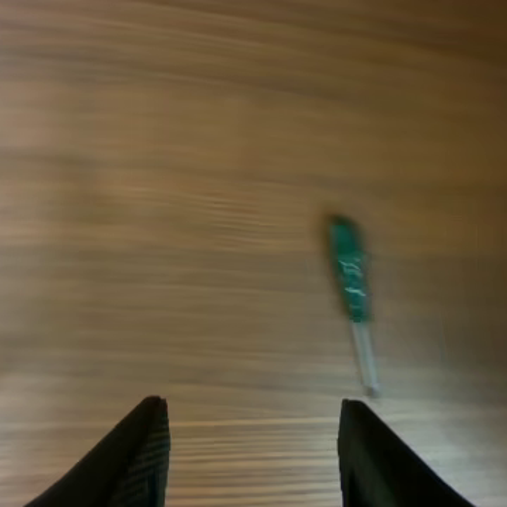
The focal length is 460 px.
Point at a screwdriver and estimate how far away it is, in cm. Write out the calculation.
Position in the image: (348, 258)
Edge pixels: (341, 218), (373, 395)
Apparent size = √((373 − 341)² + (395 − 218)²) = 180 px
Real size ≈ 13.1 cm
Distance = focal length × real size / apparent size = 460 × 13.1 / 180 = 33.5 cm
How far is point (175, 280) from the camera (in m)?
0.298
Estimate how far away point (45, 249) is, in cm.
28.4
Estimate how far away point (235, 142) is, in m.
0.295
